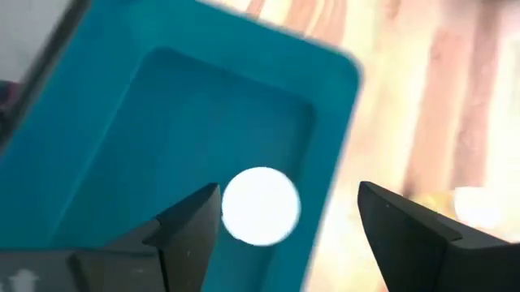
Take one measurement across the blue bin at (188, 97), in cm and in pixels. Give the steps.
Actual span ≈ 18.9 cm
Edges: (34, 105), (327, 189)
Span in pixels = sqrt((327 - 34)^2 + (189 - 105)^2) = 305 px
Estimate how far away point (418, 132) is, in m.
0.251
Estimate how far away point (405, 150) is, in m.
0.246
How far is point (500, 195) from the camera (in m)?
0.246
